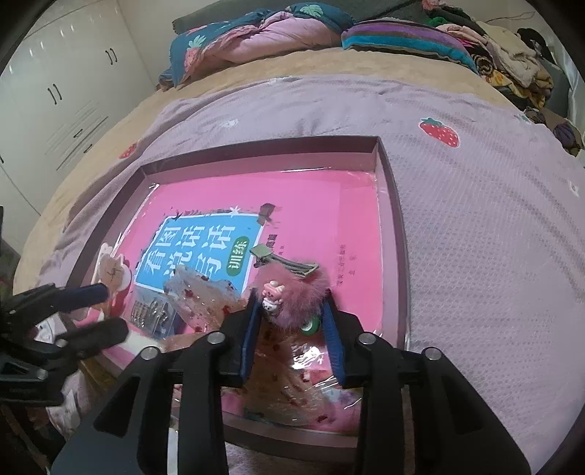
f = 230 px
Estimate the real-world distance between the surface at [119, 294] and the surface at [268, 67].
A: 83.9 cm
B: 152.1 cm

A

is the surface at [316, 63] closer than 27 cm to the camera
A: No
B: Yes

A

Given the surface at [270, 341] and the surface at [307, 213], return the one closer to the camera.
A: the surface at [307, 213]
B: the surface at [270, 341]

B

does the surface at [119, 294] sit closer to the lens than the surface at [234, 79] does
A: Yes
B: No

A

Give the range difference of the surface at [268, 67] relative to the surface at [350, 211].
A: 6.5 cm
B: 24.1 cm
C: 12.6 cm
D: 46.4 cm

D

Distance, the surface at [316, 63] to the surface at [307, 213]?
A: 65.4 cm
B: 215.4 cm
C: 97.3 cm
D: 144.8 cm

A

